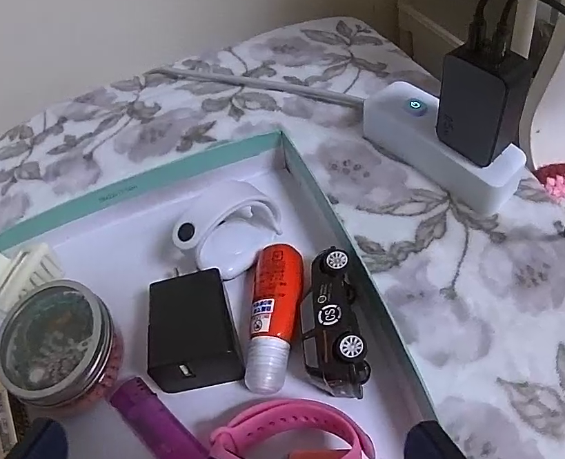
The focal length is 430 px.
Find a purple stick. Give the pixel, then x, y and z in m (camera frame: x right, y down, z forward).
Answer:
(175, 444), at (-0.047, 0.096, 0.169)

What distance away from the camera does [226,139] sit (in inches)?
12.57

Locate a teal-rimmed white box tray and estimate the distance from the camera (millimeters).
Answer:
(113,203), 267 millimeters

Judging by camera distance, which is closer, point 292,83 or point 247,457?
point 247,457

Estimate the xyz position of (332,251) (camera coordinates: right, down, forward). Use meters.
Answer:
(0.024, 0.010, 0.204)

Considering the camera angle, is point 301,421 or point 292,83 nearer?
point 301,421

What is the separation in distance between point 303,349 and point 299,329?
23 millimetres

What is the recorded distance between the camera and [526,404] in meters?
0.175

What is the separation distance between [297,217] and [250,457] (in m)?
0.143

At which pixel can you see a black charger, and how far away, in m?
(192, 330), 0.185 m

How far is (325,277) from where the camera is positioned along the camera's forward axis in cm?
19.6

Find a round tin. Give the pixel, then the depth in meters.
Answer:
(55, 342), 0.190 meters

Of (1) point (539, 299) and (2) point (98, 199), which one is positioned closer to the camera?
(1) point (539, 299)

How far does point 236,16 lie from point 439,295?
0.373 meters

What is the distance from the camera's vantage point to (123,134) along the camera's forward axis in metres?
0.338

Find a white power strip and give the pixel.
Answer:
(431, 154)

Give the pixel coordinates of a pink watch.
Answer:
(282, 448)

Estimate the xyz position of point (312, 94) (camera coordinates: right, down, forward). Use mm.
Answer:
(26, -114, 344)

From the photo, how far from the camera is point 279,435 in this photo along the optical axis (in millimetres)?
178

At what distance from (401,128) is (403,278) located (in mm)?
108

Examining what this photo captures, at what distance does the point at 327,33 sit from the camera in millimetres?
426

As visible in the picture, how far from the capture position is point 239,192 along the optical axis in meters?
0.214

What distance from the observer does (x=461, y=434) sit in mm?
171
